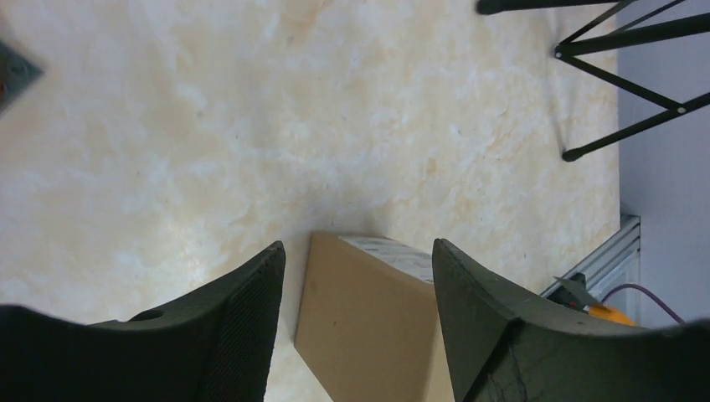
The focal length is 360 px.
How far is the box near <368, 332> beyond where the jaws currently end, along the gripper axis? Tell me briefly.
Roughly 1.6 cm ahead of the tips.
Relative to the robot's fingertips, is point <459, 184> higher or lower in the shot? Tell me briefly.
Point <459, 184> is higher in the shot.
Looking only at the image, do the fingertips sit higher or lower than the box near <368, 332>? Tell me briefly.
In the image, the fingertips appear higher than the box near <368, 332>.
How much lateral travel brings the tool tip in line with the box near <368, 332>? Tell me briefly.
Maybe 0.6 cm to the right.
